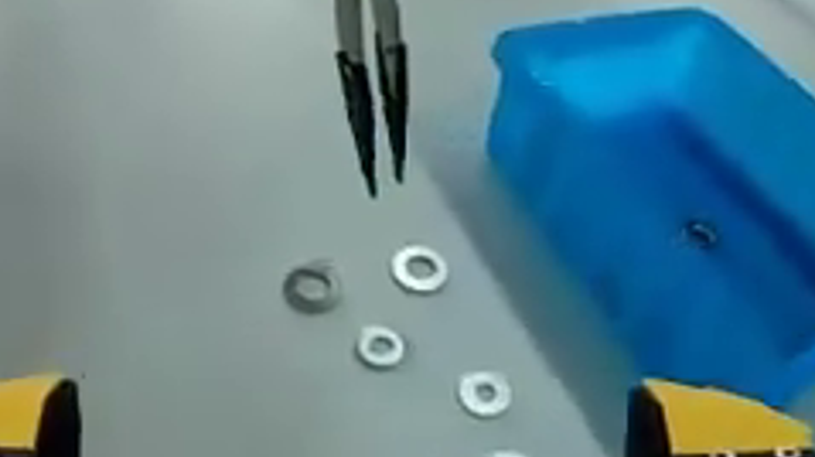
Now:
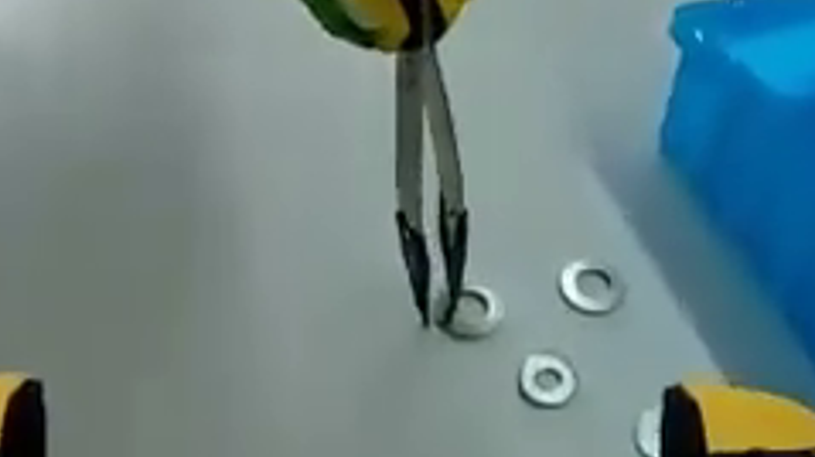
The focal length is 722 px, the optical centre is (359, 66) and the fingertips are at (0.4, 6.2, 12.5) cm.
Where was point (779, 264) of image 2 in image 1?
[587, 253]
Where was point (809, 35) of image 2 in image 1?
[629, 60]
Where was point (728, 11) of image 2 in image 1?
[552, 36]
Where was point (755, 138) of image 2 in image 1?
[568, 151]
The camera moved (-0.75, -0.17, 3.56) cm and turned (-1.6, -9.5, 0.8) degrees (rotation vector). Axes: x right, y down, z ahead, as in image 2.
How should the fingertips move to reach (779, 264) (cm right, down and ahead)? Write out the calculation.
In image 1: (587, 253)
Lens distortion: too large to triangulate
Depth by eye ≈ 17.9 cm
Right of the camera ≈ 12.2 cm
Down from the camera ≈ 5.8 cm
Offset = (right, down, depth) - fingertips = (12.2, 5.8, 17.9) - (0.4, 6.2, 12.5) = (11.8, -0.4, 5.4) cm
If I closed now, would that point be between the fingertips? no
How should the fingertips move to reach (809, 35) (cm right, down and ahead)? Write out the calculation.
In image 1: (629, 60)
Lens distortion: too large to triangulate
Depth by eye ≈ 23.7 cm
Right of the camera ≈ 17.2 cm
Down from the camera ≈ -1.2 cm
Offset = (right, down, depth) - fingertips = (17.2, -1.2, 23.7) - (0.4, 6.2, 12.5) = (16.8, -7.4, 11.2) cm
If I closed now, would that point be between the fingertips? no
